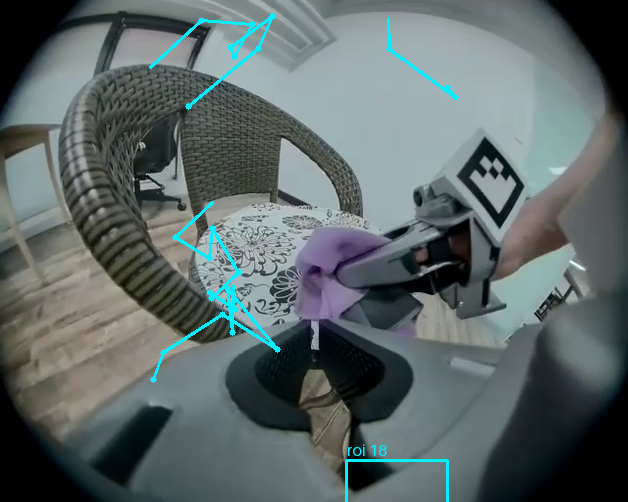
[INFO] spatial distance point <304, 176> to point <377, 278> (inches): 63.1
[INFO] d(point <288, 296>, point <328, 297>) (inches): 1.9
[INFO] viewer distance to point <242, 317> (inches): 4.8
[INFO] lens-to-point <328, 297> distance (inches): 5.9
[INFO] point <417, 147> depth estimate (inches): 33.7
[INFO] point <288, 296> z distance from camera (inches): 6.5
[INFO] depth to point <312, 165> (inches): 55.7
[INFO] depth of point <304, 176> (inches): 59.5
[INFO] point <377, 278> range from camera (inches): 5.1
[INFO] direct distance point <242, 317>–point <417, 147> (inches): 54.2
